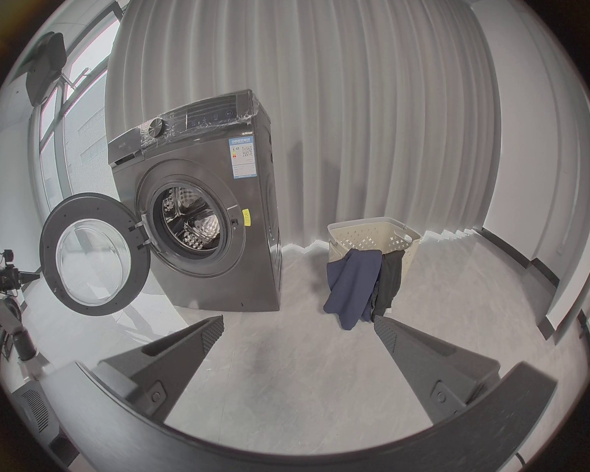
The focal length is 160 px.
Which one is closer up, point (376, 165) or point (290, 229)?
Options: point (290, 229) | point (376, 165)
point (376, 165)
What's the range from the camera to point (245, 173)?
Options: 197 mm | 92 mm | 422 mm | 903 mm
422 mm
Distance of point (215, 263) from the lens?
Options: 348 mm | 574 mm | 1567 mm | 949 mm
574 mm
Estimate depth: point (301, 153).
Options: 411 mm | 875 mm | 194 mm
875 mm
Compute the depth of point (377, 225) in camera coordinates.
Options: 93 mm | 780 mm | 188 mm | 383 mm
780 mm
